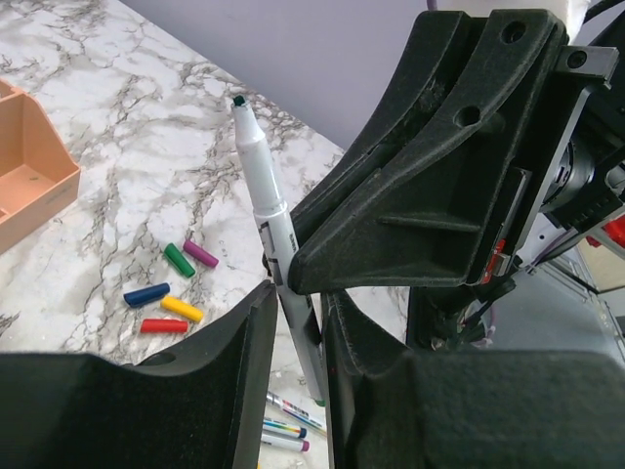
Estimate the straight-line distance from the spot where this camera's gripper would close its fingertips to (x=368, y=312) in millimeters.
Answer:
378

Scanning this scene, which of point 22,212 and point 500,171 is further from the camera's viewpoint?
point 22,212

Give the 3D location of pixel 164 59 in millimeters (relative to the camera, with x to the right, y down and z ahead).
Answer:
(-253, -301, 634)

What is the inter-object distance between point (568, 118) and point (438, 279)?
0.076 meters

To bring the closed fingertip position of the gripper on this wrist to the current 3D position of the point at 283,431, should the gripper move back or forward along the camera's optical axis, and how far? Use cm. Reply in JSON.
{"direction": "forward", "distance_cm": 20.1}

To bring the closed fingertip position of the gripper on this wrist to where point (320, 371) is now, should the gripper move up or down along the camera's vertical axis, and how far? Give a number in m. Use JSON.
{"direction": "down", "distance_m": 0.031}

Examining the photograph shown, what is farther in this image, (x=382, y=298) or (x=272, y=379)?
(x=382, y=298)

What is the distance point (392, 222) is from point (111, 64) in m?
0.592

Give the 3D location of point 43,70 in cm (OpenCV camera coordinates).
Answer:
(-34.8, -21.5, 48.3)

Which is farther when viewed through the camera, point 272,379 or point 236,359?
point 272,379

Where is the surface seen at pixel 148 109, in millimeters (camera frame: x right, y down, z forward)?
(-237, -183, 538)

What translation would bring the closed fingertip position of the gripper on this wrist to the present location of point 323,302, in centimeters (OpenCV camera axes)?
(1.0, 0.1, -2.8)

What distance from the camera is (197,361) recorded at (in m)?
0.072

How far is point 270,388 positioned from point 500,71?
0.339 meters

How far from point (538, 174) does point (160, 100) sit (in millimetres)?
552

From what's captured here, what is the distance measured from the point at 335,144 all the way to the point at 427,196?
0.664 meters

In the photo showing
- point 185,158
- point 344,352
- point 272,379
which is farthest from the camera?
point 185,158

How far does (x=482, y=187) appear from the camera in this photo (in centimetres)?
14.5

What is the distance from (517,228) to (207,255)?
1.101 ft

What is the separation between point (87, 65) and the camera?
529mm

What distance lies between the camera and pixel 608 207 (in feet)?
0.783

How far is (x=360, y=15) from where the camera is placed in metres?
0.635

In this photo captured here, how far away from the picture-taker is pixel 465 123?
13.1cm

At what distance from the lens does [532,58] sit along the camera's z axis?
0.409 feet

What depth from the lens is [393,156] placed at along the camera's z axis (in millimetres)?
138

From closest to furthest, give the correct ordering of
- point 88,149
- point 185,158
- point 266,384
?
point 266,384 < point 88,149 < point 185,158

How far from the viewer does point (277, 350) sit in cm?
40.7
